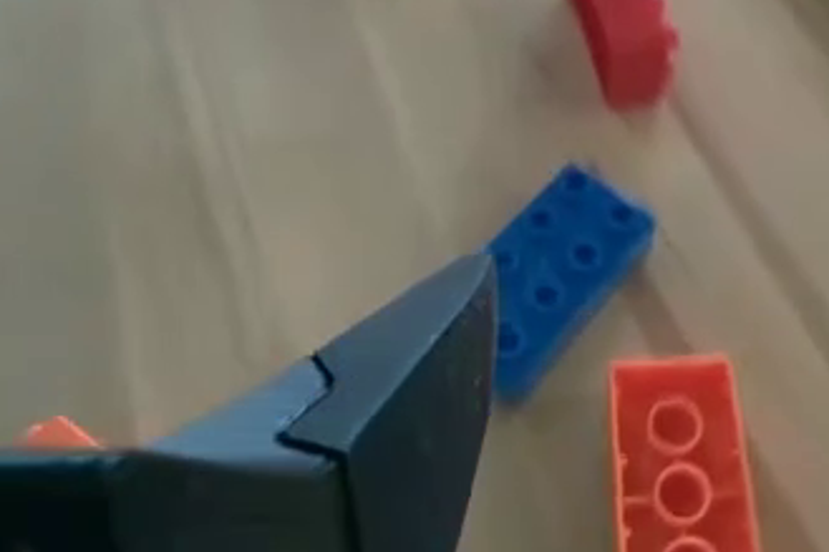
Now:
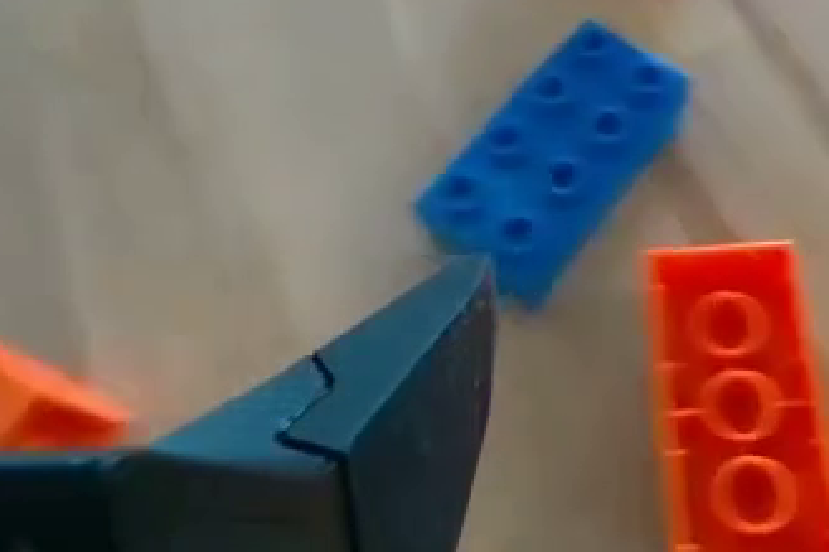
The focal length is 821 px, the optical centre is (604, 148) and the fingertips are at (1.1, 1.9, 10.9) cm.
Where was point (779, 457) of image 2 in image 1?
[713, 539]
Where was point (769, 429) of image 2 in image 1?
[706, 515]
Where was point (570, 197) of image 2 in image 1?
[551, 315]
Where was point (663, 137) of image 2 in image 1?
[631, 268]
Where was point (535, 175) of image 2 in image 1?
[523, 294]
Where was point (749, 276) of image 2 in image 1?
[696, 384]
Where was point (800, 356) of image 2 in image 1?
[735, 453]
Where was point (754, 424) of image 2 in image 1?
[694, 511]
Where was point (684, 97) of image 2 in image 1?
[649, 234]
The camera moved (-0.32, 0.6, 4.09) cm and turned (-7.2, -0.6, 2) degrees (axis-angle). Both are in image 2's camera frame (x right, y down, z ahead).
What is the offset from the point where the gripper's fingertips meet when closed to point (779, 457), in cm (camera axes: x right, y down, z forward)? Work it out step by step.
In image 1: (713, 539)
Lens distortion: small
With the camera's turn undone = (713, 539) rotated by (7.2, 0.6, -2) degrees = (727, 416)
Shift in x = 727 - 779 = -52 px
Pixels from centre = 727 - 604 = 123 px
Depth = (focal length * move right - pixels from centre * move ahead) / shift = (821 * (-0.32) - 123 * 4.09) / (-52) = (-262.72 - 503.07) / (-52) = -765.79 / (-52) = 14.7 cm
Right of the camera = (x - centre x) * depth / focal length = (779 - 604) * 14.7 / 821 = 3.1 cm
Down from the camera = (y - centre y) * depth / focal length = (457 - 148) * 14.7 / 821 = 5.5 cm
From the fingertips = (right, down, depth) - fingertips = (3.1, 5.5, 14.7) - (1.1, 1.9, 10.9) = (2.0, 3.6, 3.8) cm
Between the fingers? no
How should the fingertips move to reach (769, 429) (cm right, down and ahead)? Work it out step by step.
In image 1: (706, 515)
Lens distortion: small
With the camera's turn undone = (706, 515) rotated by (7.2, 0.6, -2) degrees = (720, 394)
Shift in x = 720 - 769 = -49 px
Pixels from centre = 720 - 604 = 116 px
Depth = (focal length * move right - pixels from centre * move ahead) / shift = (821 * (-0.32) - 116 * 4.09) / (-49) = (-262.72 - 474.44) / (-49) = -737.16 / (-49) = 15.0 cm
Right of the camera = (x - centre x) * depth / focal length = (769 - 604) * 15.0 / 821 = 3.0 cm
Down from the camera = (y - centre y) * depth / focal length = (429 - 148) * 15.0 / 821 = 5.1 cm
From the fingertips = (right, down, depth) - fingertips = (3.0, 5.1, 15.0) - (1.1, 1.9, 10.9) = (1.9, 3.2, 4.1) cm
Between the fingers? no
